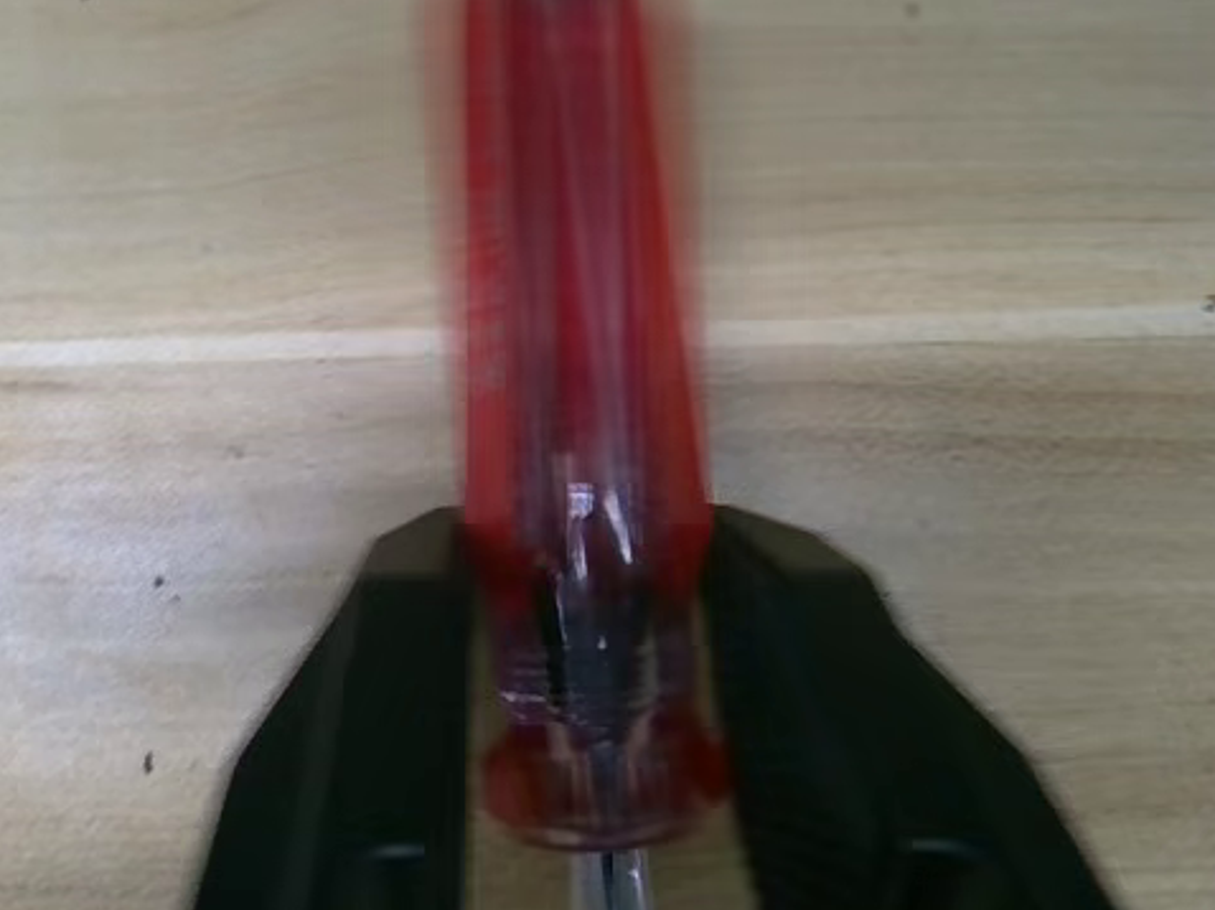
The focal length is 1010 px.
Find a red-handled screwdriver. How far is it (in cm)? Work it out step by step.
Position in the image: (578, 392)
Edges: (467, 488), (700, 479)
Apparent span = √((700 - 467)² + (488 - 479)²) = 233 px
True span ≈ 2.2 cm
Depth = focal length × true span / apparent span = 1010 × 2.2 / 233 = 9.5 cm
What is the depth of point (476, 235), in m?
0.096
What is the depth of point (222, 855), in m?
0.062
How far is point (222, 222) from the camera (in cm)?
11.3
